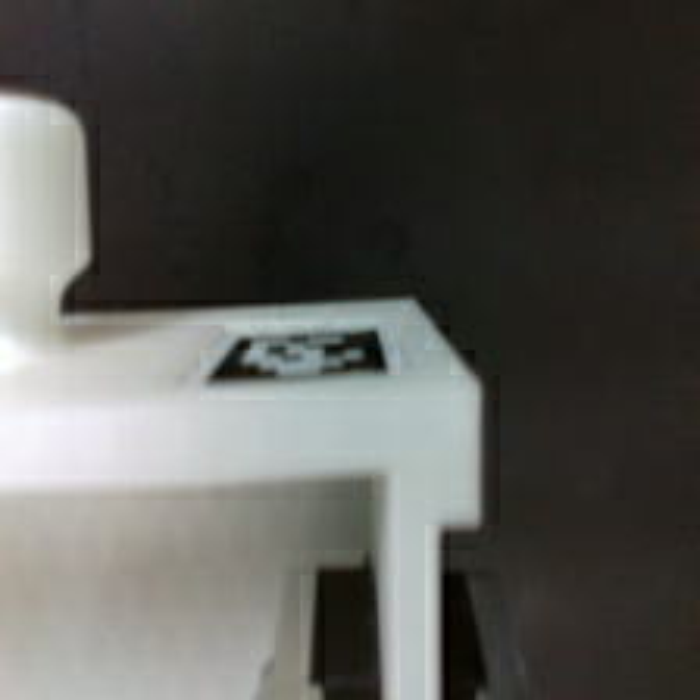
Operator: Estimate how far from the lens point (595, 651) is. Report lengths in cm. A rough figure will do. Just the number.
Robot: 15
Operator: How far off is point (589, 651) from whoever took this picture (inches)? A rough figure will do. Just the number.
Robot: 6
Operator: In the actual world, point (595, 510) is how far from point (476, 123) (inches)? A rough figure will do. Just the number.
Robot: 3
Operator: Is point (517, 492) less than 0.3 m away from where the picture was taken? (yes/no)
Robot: yes
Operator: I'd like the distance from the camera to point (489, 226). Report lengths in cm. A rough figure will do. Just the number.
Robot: 14
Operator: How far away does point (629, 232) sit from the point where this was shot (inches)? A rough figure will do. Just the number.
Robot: 5
